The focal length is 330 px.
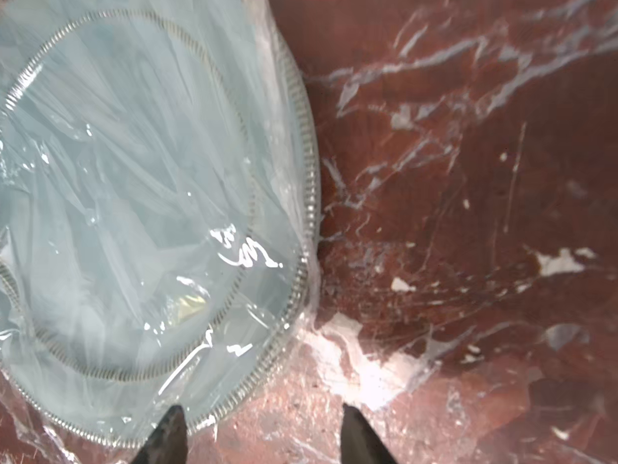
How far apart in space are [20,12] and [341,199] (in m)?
0.185

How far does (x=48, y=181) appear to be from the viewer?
16.0cm

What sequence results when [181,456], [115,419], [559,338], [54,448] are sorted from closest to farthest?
1. [181,456]
2. [559,338]
3. [115,419]
4. [54,448]

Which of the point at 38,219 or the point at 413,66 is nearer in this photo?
the point at 413,66

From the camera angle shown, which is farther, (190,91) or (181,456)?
(190,91)

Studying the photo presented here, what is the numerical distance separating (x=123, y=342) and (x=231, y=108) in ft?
0.381

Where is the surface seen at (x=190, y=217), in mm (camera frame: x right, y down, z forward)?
(-54, -6, 144)

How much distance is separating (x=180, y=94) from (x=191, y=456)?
165mm

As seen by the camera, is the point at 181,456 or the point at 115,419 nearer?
the point at 181,456

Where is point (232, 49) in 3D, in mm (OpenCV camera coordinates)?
(-31, -69, 131)

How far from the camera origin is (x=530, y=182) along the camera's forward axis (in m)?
0.127

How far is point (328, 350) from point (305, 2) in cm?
13.6

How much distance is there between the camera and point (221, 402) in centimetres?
13.5

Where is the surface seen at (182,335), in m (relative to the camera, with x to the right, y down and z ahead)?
(-0.058, 0.044, 0.146)

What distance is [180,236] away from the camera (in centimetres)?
14.6

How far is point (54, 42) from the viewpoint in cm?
15.0

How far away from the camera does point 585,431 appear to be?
127mm

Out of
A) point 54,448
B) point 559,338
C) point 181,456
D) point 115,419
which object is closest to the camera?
point 181,456

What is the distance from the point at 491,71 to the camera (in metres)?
0.127

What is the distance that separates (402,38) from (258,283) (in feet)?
0.342

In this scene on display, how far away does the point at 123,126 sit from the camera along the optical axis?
0.488 ft

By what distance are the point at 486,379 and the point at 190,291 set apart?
120 mm

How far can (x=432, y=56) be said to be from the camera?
13.1cm
